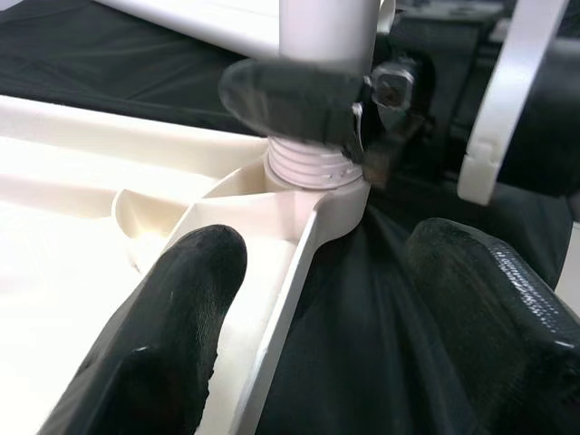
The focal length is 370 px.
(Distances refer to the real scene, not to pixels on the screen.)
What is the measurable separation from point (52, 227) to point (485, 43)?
0.198 m

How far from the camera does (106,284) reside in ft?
0.522

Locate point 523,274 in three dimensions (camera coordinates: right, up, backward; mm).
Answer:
(40, -10, -65)

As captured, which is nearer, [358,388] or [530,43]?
[530,43]

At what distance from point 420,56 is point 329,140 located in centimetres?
3.5

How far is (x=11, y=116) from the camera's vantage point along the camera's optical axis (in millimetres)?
213

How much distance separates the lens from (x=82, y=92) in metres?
0.290

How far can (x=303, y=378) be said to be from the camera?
5.19 inches

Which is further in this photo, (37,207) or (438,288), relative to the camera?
(37,207)

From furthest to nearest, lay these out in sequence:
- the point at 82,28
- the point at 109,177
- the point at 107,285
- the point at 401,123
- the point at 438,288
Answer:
the point at 82,28
the point at 109,177
the point at 107,285
the point at 401,123
the point at 438,288

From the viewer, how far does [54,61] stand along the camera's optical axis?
33.2 cm

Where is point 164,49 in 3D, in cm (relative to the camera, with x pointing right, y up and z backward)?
(-12.4, 15.8, -34.9)

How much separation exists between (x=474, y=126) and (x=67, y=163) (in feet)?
0.681

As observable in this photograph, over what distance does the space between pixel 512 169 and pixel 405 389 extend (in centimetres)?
8.2

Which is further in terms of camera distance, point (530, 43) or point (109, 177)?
point (109, 177)

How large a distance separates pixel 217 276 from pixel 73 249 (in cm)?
12.8

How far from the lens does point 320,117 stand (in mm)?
112

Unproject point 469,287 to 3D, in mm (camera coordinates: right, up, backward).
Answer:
(33, -14, -70)

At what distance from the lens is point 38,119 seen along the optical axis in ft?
0.685

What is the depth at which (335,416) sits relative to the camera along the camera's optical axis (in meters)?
0.124

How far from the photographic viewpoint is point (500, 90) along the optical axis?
0.092 metres

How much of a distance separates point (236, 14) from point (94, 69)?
0.134 m

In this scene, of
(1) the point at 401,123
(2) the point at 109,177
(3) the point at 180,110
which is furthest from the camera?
(3) the point at 180,110
